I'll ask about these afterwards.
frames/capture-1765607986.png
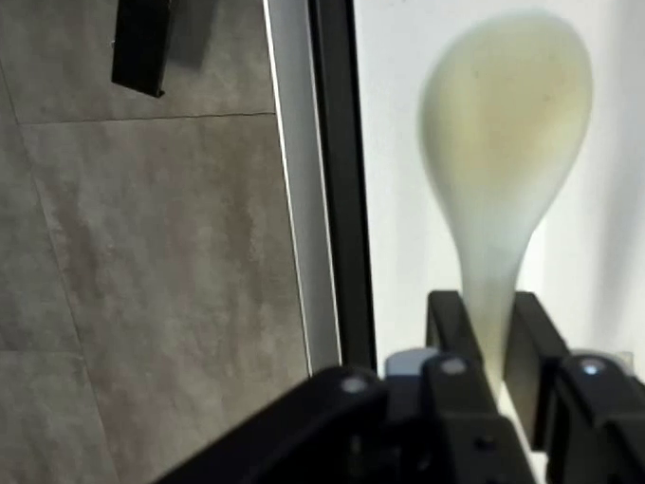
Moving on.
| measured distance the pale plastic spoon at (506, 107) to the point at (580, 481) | 79 millimetres |
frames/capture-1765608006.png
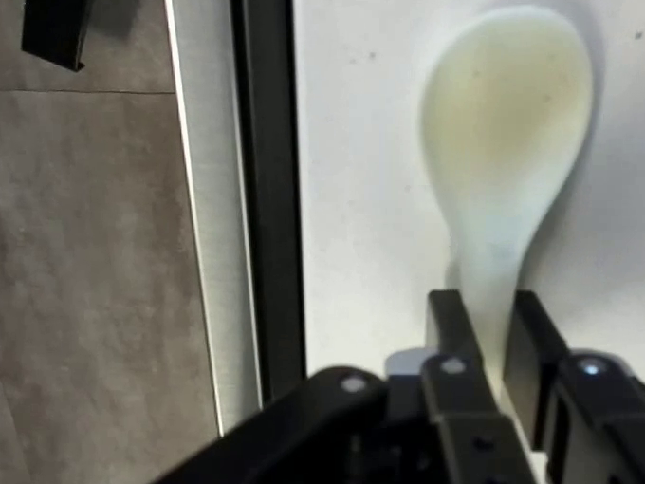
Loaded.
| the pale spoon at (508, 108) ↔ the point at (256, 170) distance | 97 millimetres |
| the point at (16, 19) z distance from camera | 1025 millimetres |
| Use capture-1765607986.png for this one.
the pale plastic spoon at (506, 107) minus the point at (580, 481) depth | 34 millimetres |
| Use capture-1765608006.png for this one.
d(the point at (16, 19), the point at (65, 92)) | 115 millimetres |
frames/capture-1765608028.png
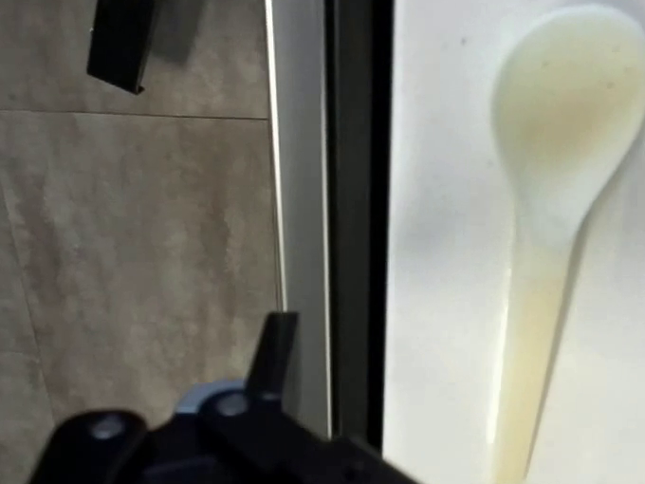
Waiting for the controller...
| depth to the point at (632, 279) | 184 millimetres |
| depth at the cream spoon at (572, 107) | 168 millimetres |
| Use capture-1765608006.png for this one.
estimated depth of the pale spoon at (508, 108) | 148 millimetres |
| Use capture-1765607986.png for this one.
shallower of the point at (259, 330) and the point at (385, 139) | The point at (385, 139) |
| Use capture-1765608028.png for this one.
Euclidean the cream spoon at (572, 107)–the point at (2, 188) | 1189 millimetres |
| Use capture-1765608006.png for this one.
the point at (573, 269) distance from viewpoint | 167 millimetres |
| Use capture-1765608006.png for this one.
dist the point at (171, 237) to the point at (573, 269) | 1047 millimetres |
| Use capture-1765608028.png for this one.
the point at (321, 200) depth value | 246 millimetres |
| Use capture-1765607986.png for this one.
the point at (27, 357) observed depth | 1442 millimetres |
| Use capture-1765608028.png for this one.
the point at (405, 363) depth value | 208 millimetres |
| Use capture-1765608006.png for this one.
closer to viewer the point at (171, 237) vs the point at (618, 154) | The point at (618, 154) |
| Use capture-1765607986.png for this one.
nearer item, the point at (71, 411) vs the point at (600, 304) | The point at (600, 304) |
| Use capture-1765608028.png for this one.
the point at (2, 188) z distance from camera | 1196 millimetres |
